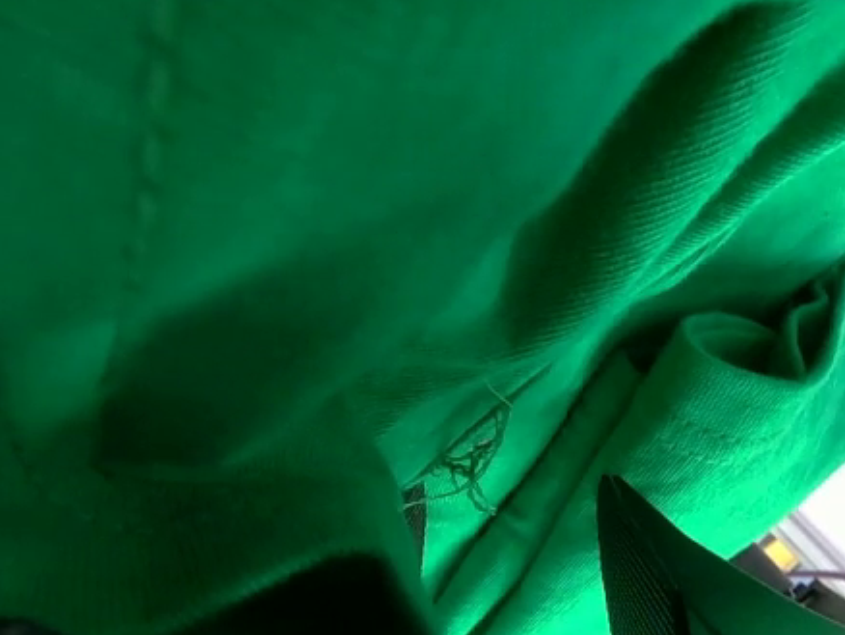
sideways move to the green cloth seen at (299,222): left 18mm
